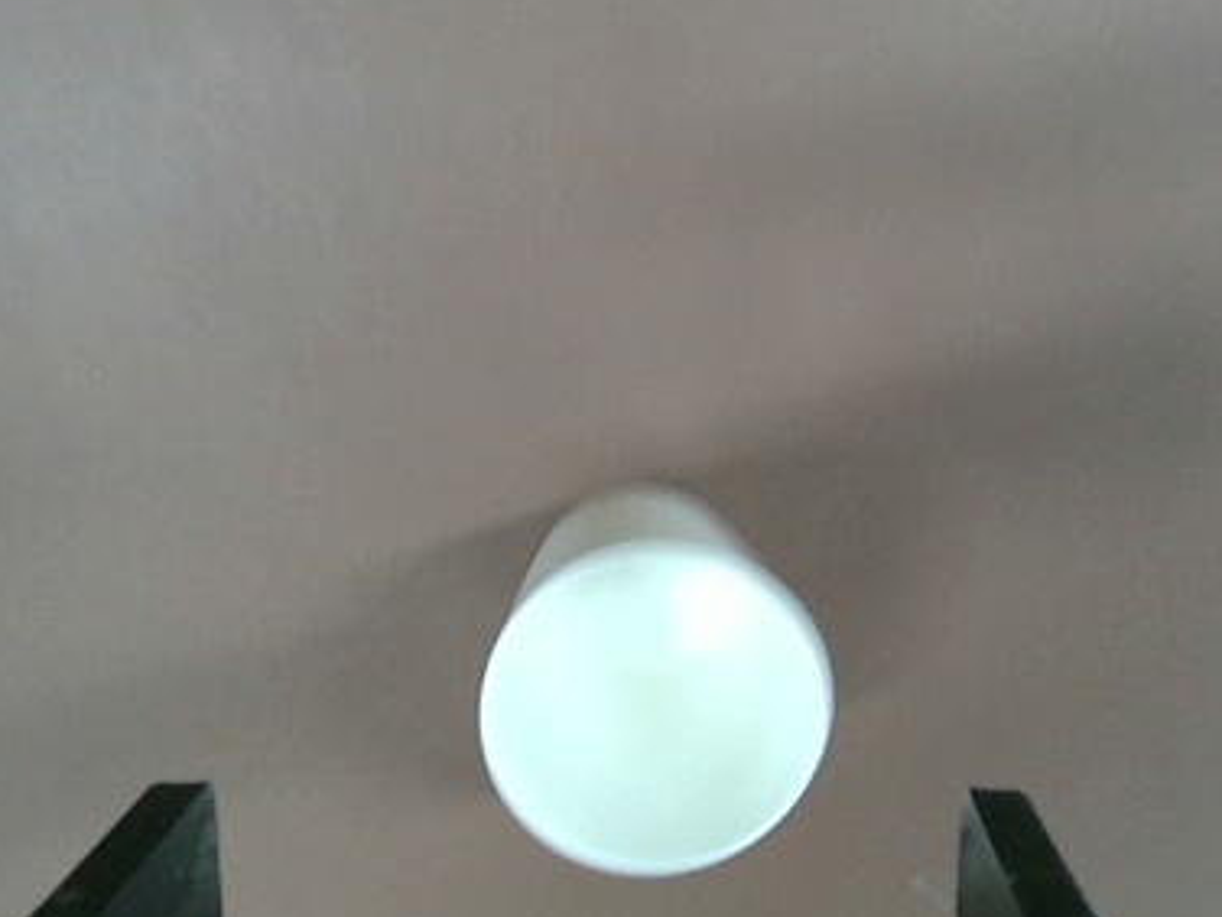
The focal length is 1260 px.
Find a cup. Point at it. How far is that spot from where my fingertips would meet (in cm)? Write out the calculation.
Where the fingertips would meet: at (587, 854), depth ≈ 16.4 cm
Cup: at (710, 704), depth ≈ 27.1 cm
Ahead = object depth − fingertip depth = 27.1 − 16.4 = 10.7 cm
Right of the fingertips ≈ 2.0 cm
Down from the fingertips ≈ 0.8 cm
Distance = √(ahead² + right² + down²) = √(10.7² + 2.0² + 0.8²) = 10.9 cm
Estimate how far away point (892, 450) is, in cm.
35.5
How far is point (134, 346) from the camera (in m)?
0.333
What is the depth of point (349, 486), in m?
0.345
